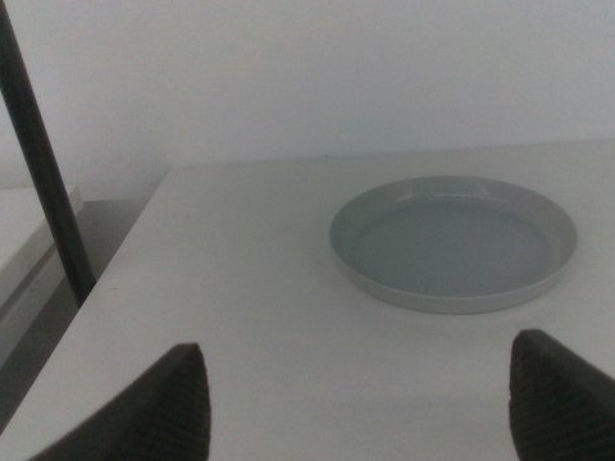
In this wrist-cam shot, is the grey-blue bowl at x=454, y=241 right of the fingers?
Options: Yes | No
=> Yes
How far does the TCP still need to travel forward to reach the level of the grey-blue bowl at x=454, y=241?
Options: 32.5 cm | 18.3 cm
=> 32.5 cm
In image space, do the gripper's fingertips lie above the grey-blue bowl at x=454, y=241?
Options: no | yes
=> no
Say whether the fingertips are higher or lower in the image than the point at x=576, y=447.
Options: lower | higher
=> higher
